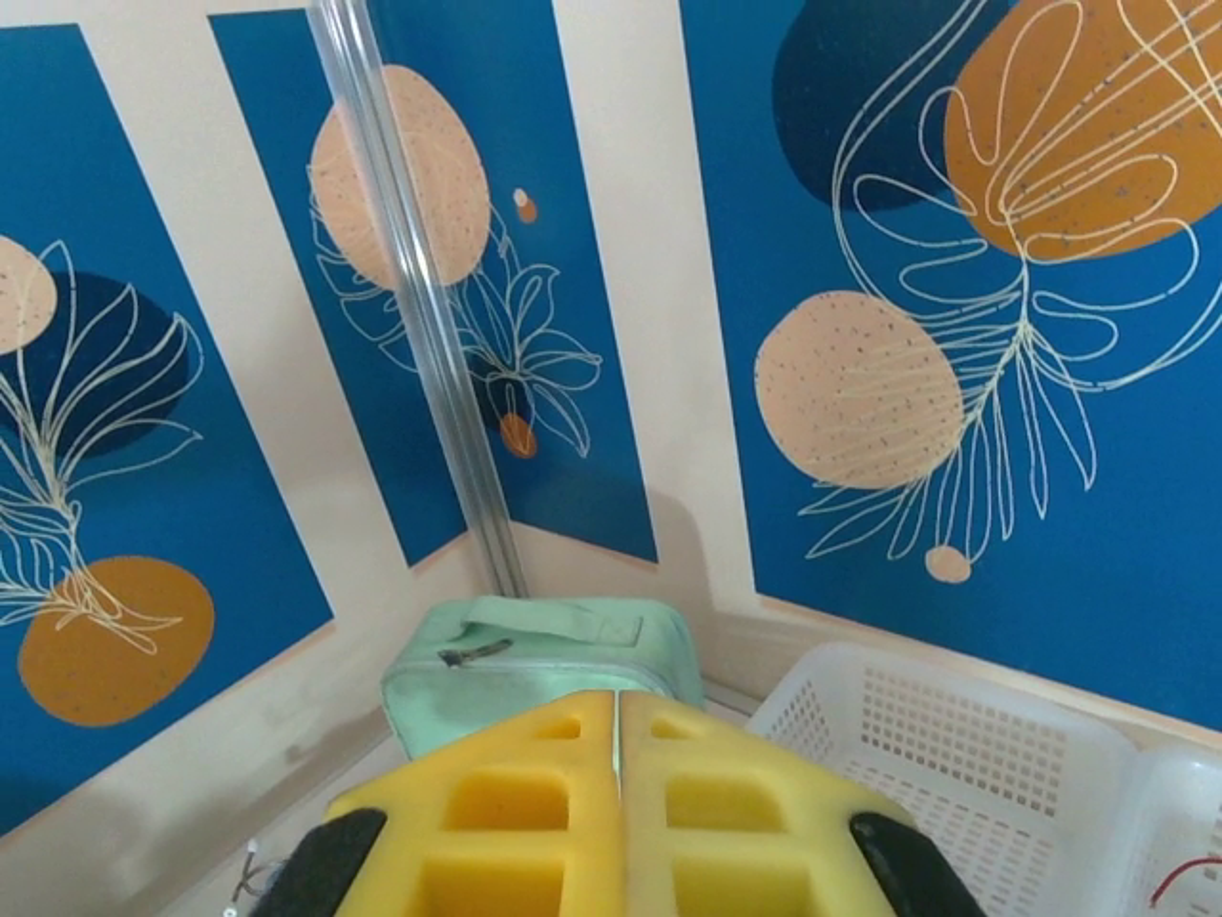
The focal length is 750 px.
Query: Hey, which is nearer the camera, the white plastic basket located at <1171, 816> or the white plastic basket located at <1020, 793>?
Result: The white plastic basket located at <1171, 816> is closer.
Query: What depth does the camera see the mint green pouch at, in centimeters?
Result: The mint green pouch sits about 58.6 centimeters away.
